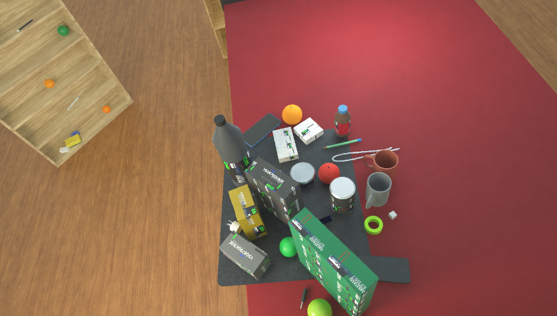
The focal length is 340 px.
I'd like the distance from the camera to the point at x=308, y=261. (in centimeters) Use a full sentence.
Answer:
The depth of the point at x=308, y=261 is 86.9 centimetres.
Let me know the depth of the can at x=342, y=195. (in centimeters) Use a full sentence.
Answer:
The estimated depth of the can at x=342, y=195 from the camera is 95.8 centimetres.
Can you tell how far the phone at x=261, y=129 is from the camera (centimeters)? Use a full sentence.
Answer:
Judging by eye, the phone at x=261, y=129 is 127.4 centimetres from the camera.
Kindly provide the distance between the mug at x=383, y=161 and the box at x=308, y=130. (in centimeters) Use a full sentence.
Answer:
A string stretched from the mug at x=383, y=161 to the box at x=308, y=130 would measure 28.4 centimetres.
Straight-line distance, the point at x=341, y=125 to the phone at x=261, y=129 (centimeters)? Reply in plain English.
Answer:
Straight-line distance, the point at x=341, y=125 to the phone at x=261, y=129: 30.5 centimetres.
